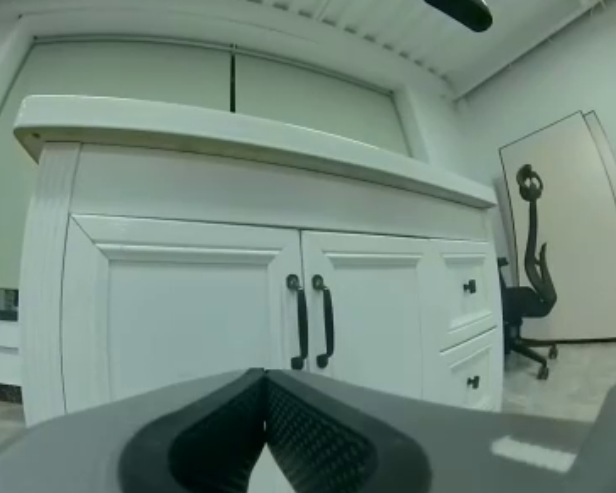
Between pixel [209, 356] and pixel [297, 212], the lens is nearest to pixel [209, 356].
In camera coordinates, pixel [171, 382] has a depth of 22.6 cm.
Comparing pixel [315, 171] with pixel [483, 273], the nearer to the camera is pixel [315, 171].
By my estimate, pixel [141, 24] is 129.2 cm from the camera.
From the viewpoint of this photo, pixel [183, 295] is 25.3 cm away.
In the real scene, pixel [483, 273] and pixel [297, 212] are separated by 53.5 cm, point to point.
The real-world distance between pixel [141, 24] and pixel [209, 356] is approximately 236.2 cm.
